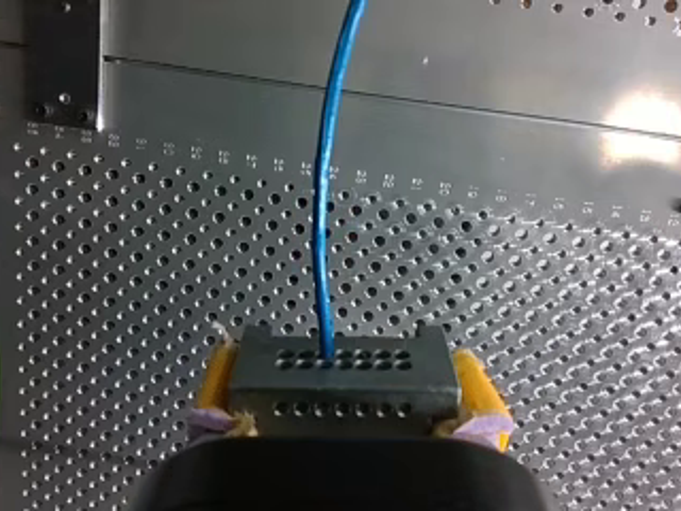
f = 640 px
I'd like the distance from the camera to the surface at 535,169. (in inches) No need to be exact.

18in.

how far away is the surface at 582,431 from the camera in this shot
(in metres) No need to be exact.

0.50m.

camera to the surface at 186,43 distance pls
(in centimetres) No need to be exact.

44cm.

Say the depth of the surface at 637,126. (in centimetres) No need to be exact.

44cm.

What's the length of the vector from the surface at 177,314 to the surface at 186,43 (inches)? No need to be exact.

8in.

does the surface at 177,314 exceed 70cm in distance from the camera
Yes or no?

No.

